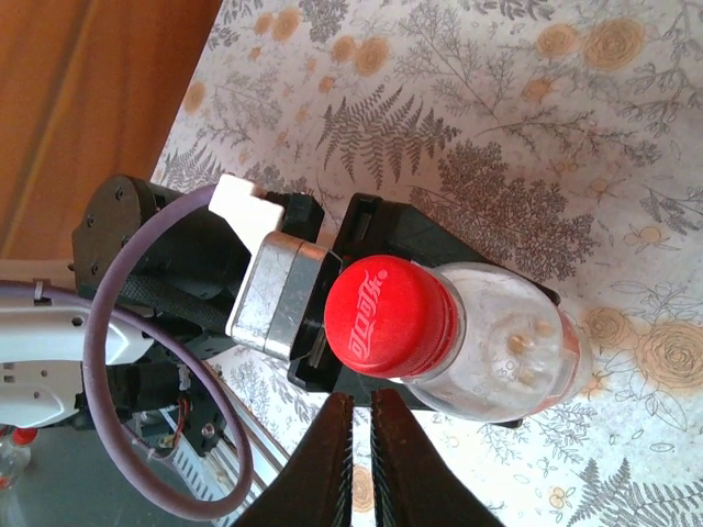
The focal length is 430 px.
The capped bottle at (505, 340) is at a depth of 14.5 centimetres.
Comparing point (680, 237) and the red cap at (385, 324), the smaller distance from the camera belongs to the red cap at (385, 324).
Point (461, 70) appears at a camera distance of 37.0 centimetres.
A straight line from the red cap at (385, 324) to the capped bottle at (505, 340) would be 6.4 centimetres long.
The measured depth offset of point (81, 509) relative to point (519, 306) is 45.9 centimetres.
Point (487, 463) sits 31.7 centimetres from the camera.
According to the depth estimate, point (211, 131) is 56.2 centimetres from the camera.
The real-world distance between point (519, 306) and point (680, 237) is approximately 19.8 centimetres.
